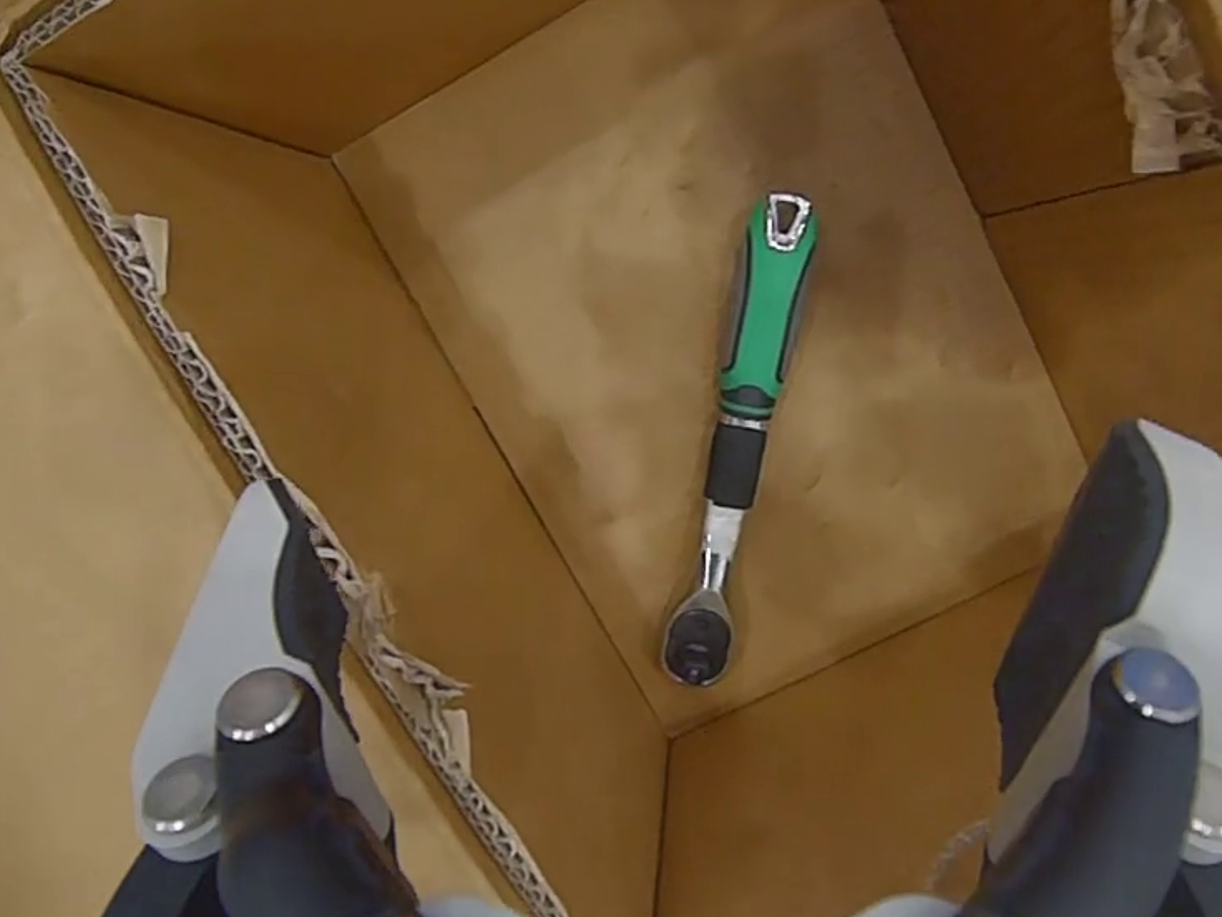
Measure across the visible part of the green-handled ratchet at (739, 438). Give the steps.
Physical span ≈ 19.8 cm
Opposite edges: (690, 685), (788, 193)
Span in the image = √((788 - 690)² + (685 - 193)²) = 502 px
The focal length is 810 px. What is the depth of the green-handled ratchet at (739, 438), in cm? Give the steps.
Depth = focal length × physical span / span in the image = 810 × 19.8 / 502 = 31.9 cm
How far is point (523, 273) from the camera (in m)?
0.326
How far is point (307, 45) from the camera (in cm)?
23.9
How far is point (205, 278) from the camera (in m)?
0.203
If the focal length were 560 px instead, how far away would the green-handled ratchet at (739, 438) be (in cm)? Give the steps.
Depth = focal length × physical span / span in the image = 560 × 19.8 / 502 = 22.1 cm
